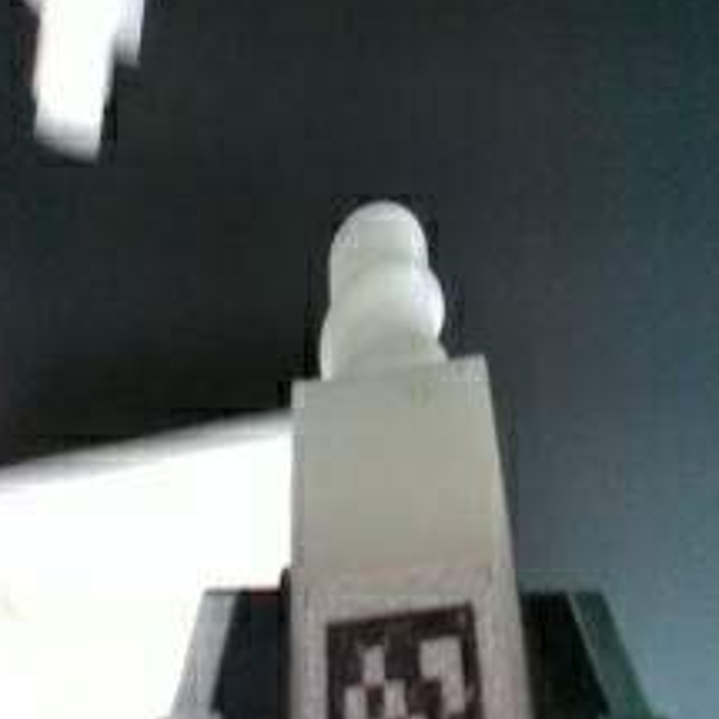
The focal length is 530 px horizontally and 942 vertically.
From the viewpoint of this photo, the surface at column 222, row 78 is 8.0 inches away.
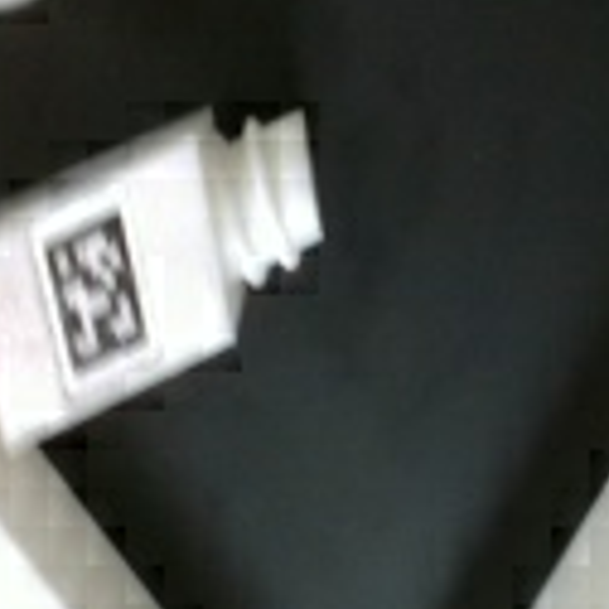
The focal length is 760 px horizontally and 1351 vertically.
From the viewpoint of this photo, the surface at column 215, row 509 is 9.1 inches away.
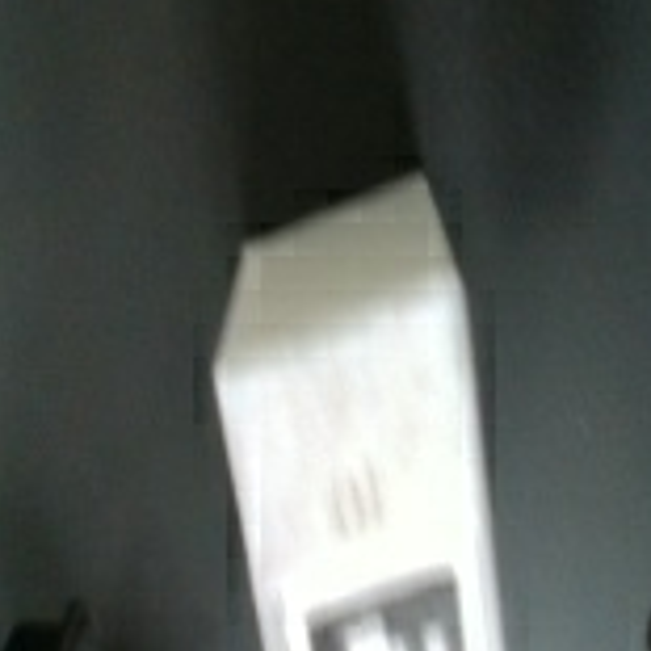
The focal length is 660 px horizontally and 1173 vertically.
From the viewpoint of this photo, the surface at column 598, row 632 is 4.8 inches away.
